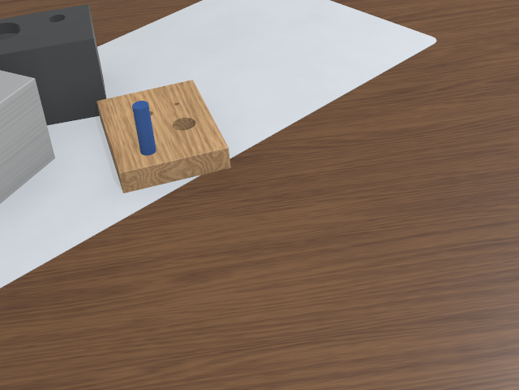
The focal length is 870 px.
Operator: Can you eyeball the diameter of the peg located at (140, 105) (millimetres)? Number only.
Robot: 11
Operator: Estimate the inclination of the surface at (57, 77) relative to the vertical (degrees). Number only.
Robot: 0
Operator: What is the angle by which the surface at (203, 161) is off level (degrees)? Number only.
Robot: 90
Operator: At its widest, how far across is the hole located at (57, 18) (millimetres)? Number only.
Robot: 13
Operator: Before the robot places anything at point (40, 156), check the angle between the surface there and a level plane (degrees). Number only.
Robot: 90
